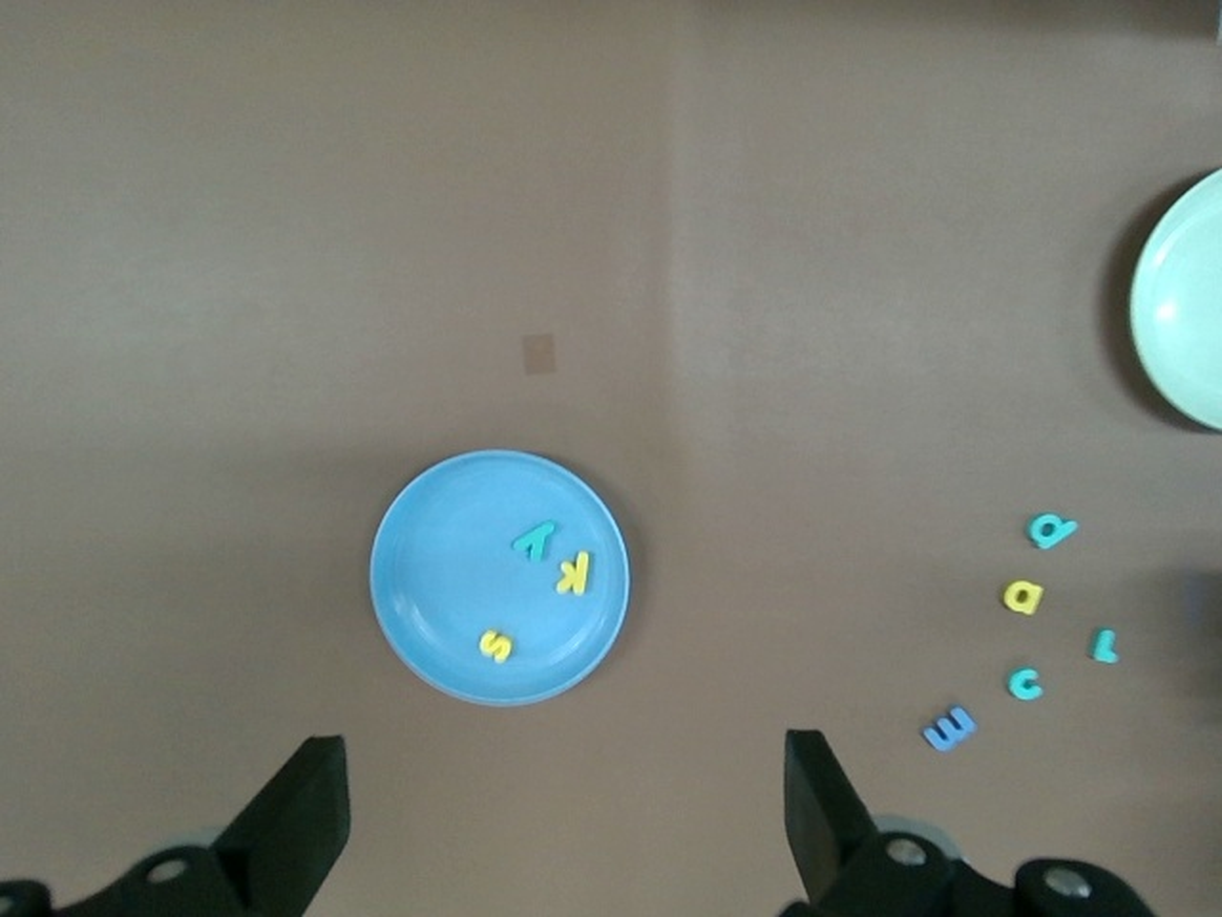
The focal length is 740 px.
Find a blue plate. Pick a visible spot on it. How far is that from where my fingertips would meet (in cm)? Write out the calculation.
Where the fingertips would meet: at (570, 746), depth ≈ 16.4 cm
Blue plate: at (482, 539), depth ≈ 57.9 cm
Ahead = object depth − fingertip depth = 57.9 − 16.4 = 41.5 cm
Right of the fingertips ≈ -9.5 cm
Down from the fingertips ≈ -0.5 cm
Total distance = √(ahead² + right² + down²) = √(41.5² + (-9.5)² + (-0.5)²) = 42.6 cm
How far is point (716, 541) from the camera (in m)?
0.58
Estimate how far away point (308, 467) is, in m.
0.58
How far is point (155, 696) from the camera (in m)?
0.61
